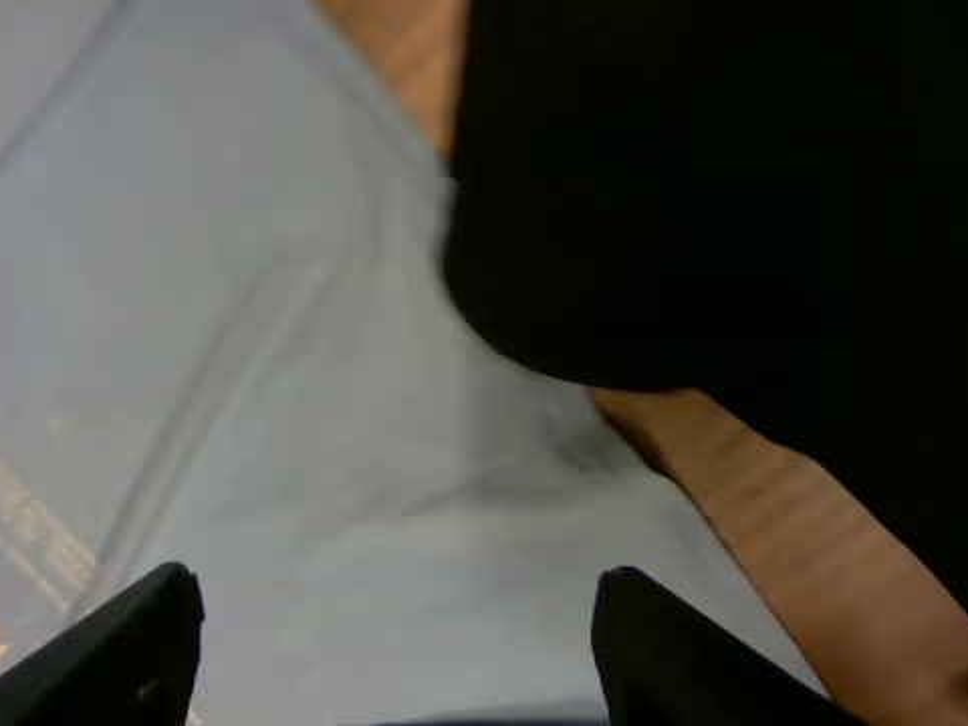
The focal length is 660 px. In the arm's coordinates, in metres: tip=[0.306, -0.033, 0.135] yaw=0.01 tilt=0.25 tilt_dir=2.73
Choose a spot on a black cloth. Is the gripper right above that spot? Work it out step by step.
Black cloth: pixel (749, 168)
Spot straight below the gripper: (490, 335)
Error right in the picture ~ 0.072 m
Error up in the picture ~ 0.056 m
Picture right, in the arm's axes = (cos(yaw), sin(yaw)) = (cos(0.01), sin(0.01)) = (1.000, 0.010)
Picture up, in the arm's axes = (-sin(yaw), cos(yaw)) = (-0.010, 1.000)
Move = error right * picture right + error up * picture up = 0.072 * (1.000, 0.010) + 0.056 * (-0.010, 1.000) = (0.071, 0.057) m
Goal = tip + move = (0.306, -0.033) + (0.071, 0.057) = (0.377, 0.024) m
Length of the move = sqrt(0.071**2 + 0.057**2) = 0.091 m
Lined up (within 0.02 m)? 0.091 >= 0.02, so no
